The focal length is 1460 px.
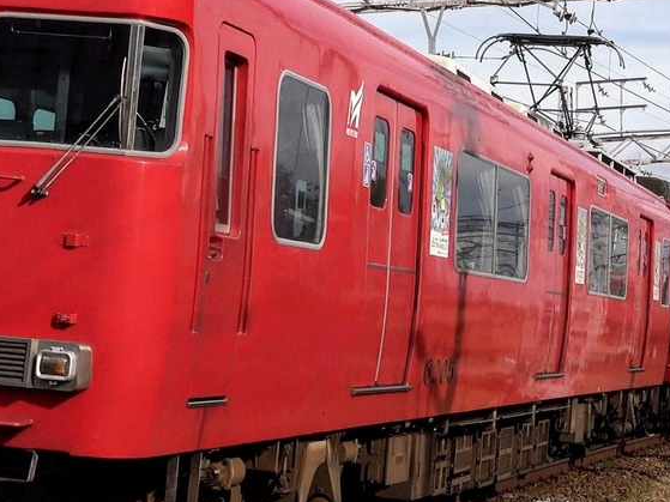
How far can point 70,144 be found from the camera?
651cm

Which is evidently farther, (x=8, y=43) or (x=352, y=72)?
(x=352, y=72)

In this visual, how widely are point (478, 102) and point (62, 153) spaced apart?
17.5ft

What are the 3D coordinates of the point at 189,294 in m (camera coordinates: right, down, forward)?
(-0.66, 0.20, 6.66)

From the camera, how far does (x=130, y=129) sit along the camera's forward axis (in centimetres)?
646

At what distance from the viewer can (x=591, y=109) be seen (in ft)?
73.6

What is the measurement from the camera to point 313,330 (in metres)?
8.09

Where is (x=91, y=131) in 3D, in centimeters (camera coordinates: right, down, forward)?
(-108, -53, 647)

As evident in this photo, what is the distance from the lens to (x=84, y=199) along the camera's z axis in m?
6.37

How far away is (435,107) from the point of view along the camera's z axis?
394 inches

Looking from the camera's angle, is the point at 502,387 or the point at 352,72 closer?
the point at 352,72

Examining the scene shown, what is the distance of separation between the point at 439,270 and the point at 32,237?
4170 mm

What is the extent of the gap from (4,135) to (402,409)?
403 cm

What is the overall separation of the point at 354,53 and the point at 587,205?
6036 millimetres

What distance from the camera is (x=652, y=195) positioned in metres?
17.9

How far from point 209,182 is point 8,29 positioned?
114cm

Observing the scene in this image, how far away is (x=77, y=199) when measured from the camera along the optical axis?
21.0 ft

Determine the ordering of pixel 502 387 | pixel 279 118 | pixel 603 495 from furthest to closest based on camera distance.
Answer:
pixel 603 495, pixel 502 387, pixel 279 118

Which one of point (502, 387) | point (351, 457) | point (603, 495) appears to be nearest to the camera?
point (351, 457)

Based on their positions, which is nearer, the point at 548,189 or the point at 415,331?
the point at 415,331

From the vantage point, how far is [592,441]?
59.4 feet

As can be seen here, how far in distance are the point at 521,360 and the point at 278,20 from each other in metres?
5.49

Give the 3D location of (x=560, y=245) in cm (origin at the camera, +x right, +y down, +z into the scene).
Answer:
(205, -6, 1324)
